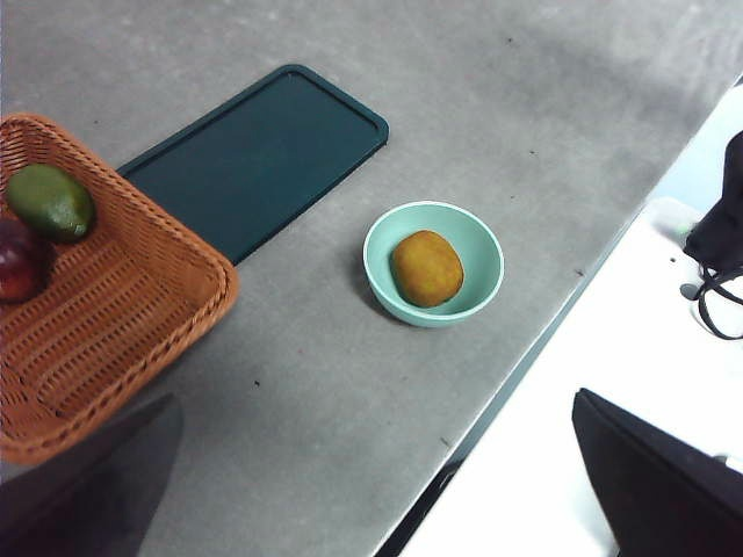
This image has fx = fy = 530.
<question>From the wrist camera view, how far is the wicker basket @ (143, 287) from the fingertips?</question>
<answer>391 millimeters</answer>
<question>left or right of the jaws: the mint-green bowl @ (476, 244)</question>
<answer>right</answer>
<question>tcp to the mint-green bowl along the approach axis, how far</question>
<answer>349 millimeters</answer>
